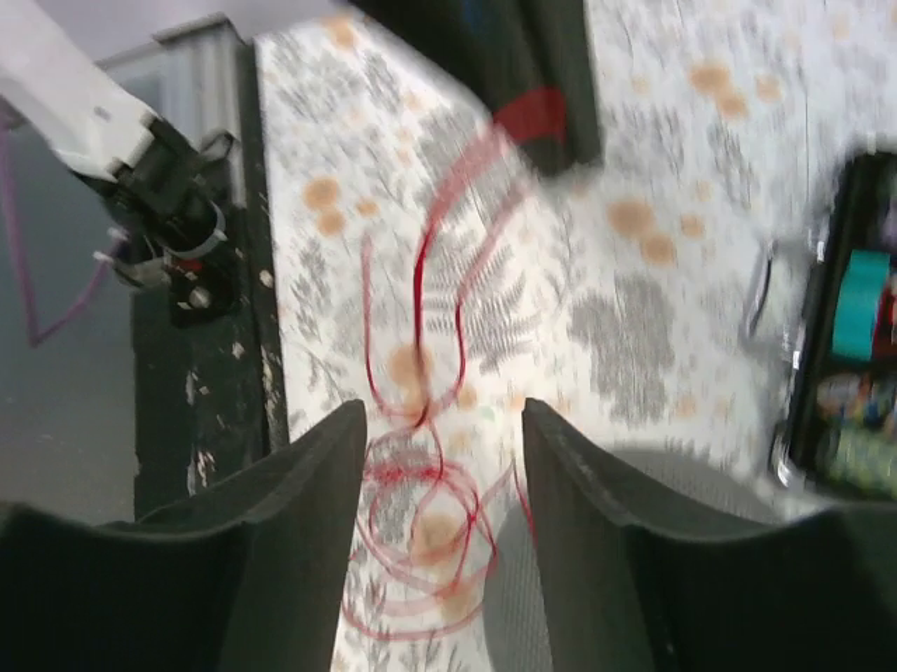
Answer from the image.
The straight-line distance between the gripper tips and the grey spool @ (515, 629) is 243 millimetres.
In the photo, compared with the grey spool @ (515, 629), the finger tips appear higher.
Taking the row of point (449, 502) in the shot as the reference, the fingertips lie above it.
